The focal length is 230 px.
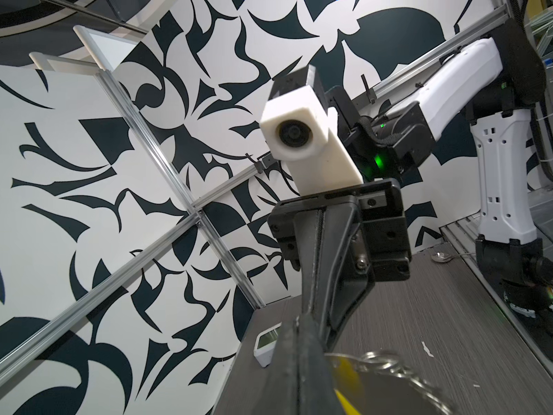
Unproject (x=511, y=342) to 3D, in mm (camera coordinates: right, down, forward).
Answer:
(400, 215, 369)

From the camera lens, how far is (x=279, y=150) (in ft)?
0.476

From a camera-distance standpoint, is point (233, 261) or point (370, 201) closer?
point (370, 201)

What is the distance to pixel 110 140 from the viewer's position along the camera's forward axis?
0.740 m

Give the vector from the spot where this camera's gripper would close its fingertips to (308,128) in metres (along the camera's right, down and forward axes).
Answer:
(0.012, -0.089, 0.034)

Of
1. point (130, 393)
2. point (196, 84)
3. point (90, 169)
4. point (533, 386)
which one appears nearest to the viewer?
point (533, 386)

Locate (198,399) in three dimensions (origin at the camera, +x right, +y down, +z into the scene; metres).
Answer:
(-0.208, 0.487, 0.668)

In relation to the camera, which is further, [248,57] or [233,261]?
[233,261]

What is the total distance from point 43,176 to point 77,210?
92mm

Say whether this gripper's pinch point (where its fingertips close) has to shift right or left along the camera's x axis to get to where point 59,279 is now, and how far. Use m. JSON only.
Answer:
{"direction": "left", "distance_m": 0.456}

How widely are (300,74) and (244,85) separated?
63.6 cm

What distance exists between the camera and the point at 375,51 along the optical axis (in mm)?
576

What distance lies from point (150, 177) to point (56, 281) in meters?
0.377

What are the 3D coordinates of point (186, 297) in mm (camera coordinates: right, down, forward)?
(-276, 260, 757)

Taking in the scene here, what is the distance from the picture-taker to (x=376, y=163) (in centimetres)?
24.9

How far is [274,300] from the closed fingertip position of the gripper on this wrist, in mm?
932

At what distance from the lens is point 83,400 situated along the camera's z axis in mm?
495

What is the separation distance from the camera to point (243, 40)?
0.652 meters

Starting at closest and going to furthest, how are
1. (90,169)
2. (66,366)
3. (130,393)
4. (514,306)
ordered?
(514,306) → (66,366) → (130,393) → (90,169)

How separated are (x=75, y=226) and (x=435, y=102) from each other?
2.475ft

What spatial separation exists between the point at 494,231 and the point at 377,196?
1.178 feet

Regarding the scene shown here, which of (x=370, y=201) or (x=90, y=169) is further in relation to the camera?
(x=90, y=169)

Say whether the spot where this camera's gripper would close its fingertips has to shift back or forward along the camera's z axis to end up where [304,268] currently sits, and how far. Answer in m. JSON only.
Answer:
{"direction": "forward", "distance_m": 0.044}

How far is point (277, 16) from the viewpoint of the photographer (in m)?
0.608

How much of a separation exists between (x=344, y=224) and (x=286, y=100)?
77mm

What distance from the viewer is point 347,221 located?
5.65 inches

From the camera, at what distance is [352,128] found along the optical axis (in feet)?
0.750
